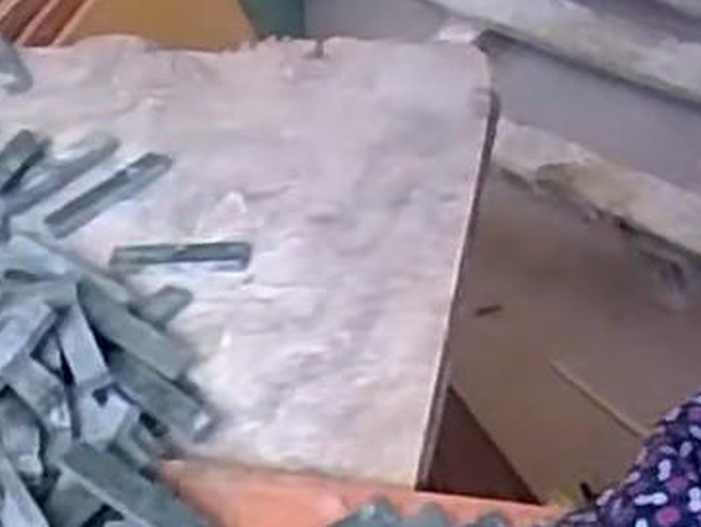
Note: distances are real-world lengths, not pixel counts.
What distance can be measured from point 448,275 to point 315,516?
0.129 m

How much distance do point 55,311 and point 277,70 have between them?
206mm

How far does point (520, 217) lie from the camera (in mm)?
1281

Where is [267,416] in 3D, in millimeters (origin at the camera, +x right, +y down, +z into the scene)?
(-32, 60, 552)

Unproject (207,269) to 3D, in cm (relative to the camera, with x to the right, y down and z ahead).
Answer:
(-6.3, 0.2, 61.5)

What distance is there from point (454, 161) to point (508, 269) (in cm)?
67.4

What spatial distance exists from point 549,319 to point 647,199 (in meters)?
0.142

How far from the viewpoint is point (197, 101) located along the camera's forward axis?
0.701m

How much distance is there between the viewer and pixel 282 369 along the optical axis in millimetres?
569

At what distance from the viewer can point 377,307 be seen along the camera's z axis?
1.904ft

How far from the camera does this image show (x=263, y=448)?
1.771ft

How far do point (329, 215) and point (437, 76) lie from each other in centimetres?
10.2

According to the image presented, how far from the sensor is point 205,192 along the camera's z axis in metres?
0.651

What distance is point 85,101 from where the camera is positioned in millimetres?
718

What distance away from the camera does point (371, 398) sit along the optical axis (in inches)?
21.63

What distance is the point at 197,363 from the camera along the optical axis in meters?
0.577

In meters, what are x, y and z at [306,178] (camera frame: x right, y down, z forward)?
(-0.021, -0.041, 0.644)

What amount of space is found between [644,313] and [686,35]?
0.358m
